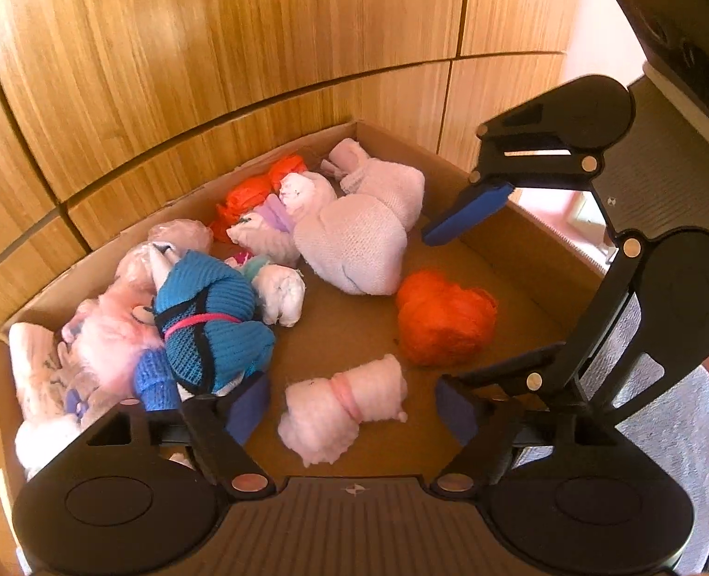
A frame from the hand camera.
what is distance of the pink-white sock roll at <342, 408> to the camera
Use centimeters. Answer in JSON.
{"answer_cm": 13.9}

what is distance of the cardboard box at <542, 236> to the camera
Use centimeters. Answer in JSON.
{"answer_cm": 16.4}

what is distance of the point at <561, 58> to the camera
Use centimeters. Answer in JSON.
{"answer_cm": 38.6}

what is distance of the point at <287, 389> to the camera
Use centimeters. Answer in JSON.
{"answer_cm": 14.8}

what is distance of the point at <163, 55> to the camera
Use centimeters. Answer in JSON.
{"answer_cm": 14.4}

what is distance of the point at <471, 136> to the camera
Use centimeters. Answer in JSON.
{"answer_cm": 40.3}

